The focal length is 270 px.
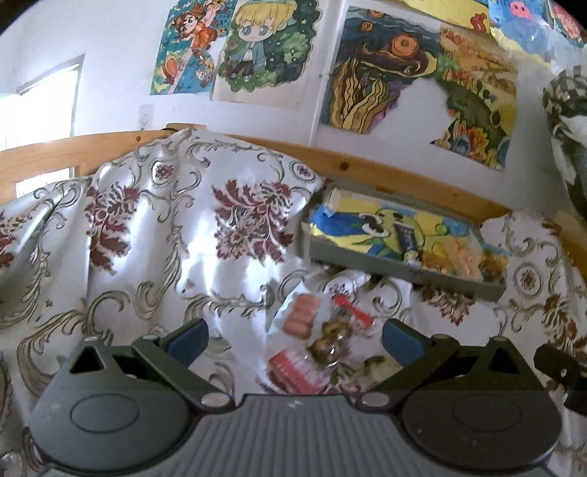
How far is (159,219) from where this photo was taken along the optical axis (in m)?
0.36

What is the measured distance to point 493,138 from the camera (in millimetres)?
546

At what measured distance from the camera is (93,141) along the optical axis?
1.229 ft

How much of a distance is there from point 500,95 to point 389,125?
365mm

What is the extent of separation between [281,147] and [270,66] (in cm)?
24.9

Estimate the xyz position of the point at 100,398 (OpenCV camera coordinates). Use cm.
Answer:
(-5.0, 3.7, 4.9)

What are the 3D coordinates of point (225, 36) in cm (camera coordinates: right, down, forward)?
(-20.5, -62.8, 57.5)

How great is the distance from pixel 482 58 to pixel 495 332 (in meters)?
0.70

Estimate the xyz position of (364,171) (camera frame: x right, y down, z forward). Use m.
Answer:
(0.159, -0.195, 0.603)

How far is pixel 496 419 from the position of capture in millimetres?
41

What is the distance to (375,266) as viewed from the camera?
1.316 ft

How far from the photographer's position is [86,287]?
7.96 inches

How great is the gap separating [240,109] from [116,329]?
0.64 meters

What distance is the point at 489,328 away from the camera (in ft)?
1.11

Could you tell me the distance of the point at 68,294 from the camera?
18.1 centimetres

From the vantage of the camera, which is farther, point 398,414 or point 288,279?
point 288,279

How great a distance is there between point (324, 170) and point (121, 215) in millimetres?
454

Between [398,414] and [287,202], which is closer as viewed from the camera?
[398,414]

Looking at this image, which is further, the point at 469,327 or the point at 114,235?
the point at 469,327

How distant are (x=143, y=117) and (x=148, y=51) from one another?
0.25 meters

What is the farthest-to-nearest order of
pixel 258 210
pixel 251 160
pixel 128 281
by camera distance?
pixel 251 160
pixel 258 210
pixel 128 281

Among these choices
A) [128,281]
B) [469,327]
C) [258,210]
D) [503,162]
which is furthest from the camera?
[503,162]

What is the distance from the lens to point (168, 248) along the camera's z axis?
0.32 m
